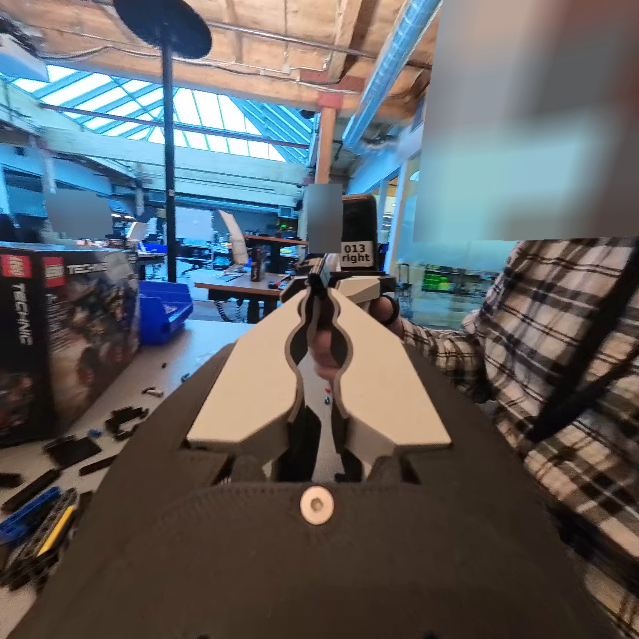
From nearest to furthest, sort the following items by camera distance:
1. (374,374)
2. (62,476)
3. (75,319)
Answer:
(374,374), (62,476), (75,319)

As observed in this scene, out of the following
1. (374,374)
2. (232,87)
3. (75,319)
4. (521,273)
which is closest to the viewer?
(374,374)

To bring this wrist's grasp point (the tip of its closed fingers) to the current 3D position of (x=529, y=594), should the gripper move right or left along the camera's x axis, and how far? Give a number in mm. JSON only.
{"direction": "right", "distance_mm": 31}

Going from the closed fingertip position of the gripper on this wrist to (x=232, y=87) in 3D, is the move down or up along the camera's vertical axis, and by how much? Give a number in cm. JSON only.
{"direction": "up", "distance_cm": 308.0}

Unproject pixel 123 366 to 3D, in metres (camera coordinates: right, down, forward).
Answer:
(-0.320, 0.077, 0.439)

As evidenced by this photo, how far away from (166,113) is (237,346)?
5.839 feet

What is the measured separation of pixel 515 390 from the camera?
0.308 metres

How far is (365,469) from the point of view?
0.084m

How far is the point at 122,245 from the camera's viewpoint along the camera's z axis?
2.817 m

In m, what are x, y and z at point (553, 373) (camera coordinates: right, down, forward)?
(0.230, 0.054, 0.264)

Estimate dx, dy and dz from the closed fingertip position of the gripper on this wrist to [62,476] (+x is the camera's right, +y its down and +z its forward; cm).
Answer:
(-23.5, 15.9, 9.3)

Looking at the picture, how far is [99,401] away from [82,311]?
0.126 meters

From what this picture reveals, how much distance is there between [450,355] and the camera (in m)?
0.381

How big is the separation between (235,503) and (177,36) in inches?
78.46

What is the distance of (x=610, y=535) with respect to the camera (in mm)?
204

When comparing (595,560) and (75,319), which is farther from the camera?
(75,319)

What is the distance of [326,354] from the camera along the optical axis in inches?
10.28

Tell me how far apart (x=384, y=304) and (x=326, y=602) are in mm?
229

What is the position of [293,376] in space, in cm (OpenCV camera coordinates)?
(-0.8, 1.7, 8.1)

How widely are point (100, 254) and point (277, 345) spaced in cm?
39.0

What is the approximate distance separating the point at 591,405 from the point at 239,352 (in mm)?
301

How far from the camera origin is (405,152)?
4.161m

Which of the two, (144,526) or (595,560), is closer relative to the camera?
(144,526)

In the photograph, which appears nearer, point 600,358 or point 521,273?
point 600,358

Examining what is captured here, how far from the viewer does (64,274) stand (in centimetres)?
28.3

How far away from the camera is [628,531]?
0.198 m

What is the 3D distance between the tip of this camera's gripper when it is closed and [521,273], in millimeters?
311
